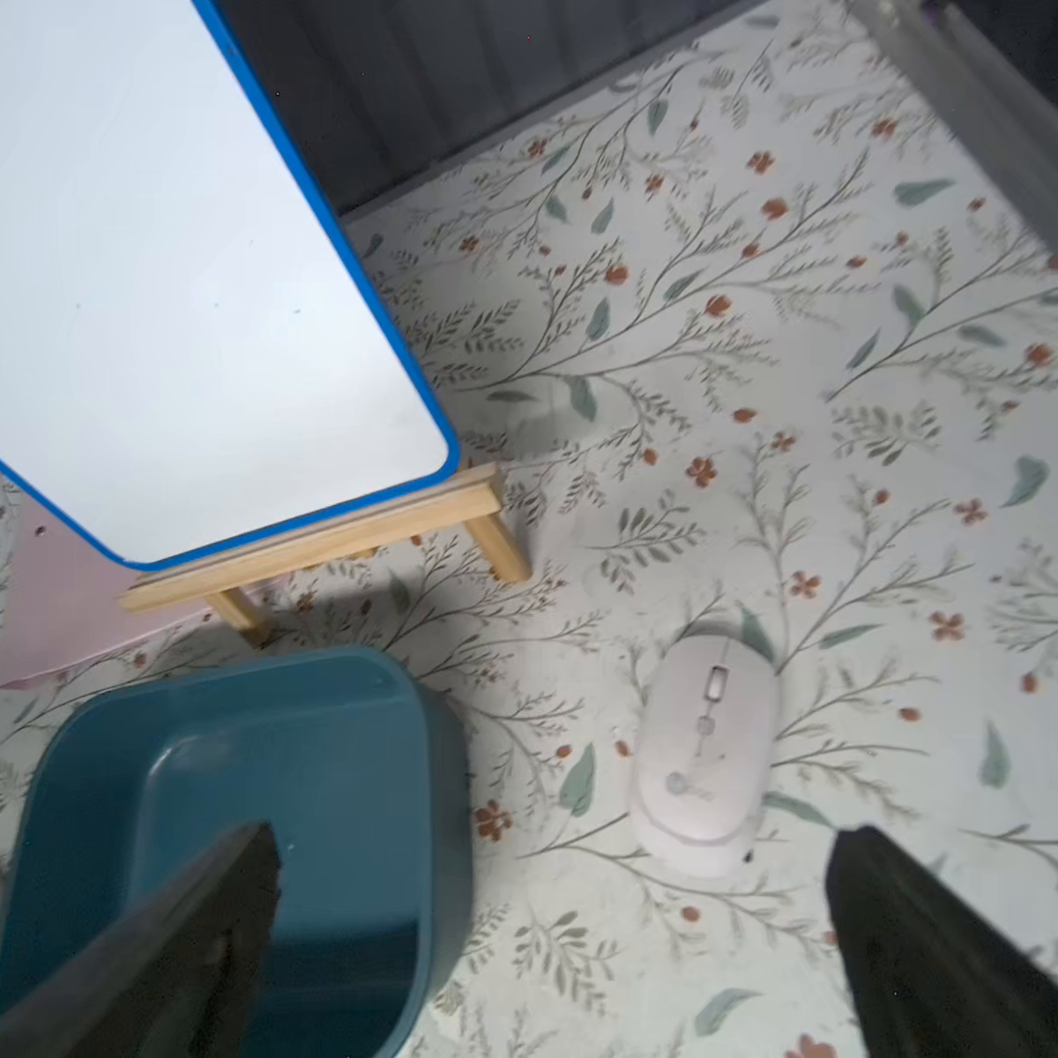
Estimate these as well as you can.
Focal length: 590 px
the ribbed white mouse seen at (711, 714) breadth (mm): 58
